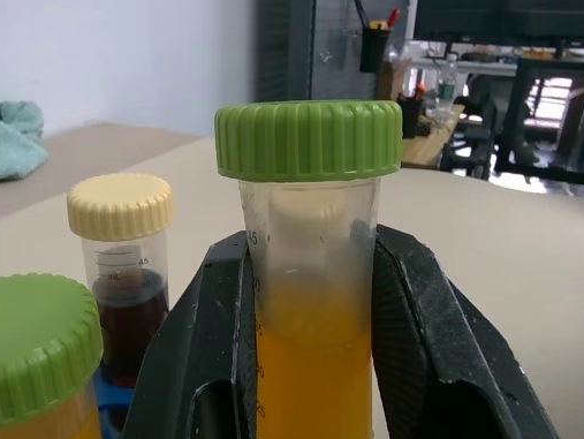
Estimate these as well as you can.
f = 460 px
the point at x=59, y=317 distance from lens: 95 millimetres
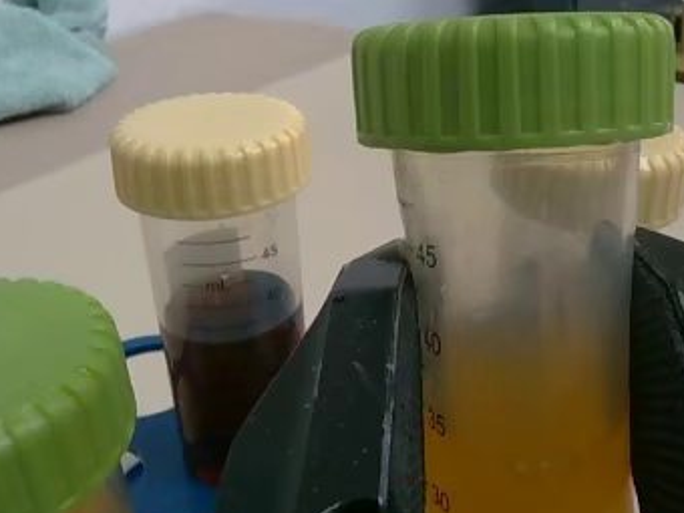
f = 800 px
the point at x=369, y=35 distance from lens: 78 millimetres
